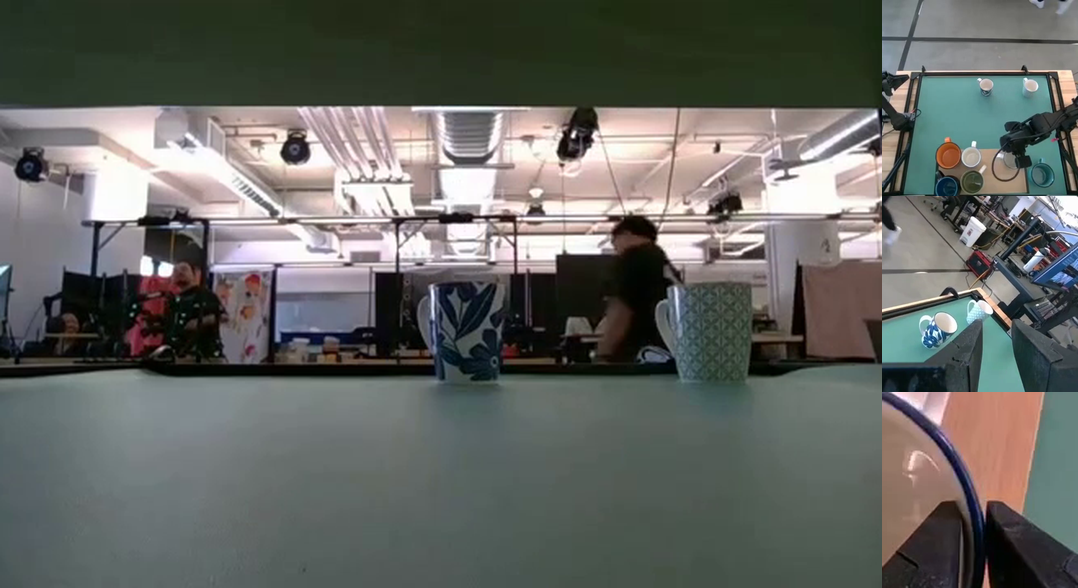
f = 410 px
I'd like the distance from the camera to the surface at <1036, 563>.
approx. 7.4 centimeters
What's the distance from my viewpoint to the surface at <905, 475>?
approx. 11.5 centimeters
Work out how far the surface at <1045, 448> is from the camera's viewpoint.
approx. 34.1 centimeters
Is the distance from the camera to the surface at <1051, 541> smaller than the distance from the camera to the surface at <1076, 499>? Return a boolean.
true
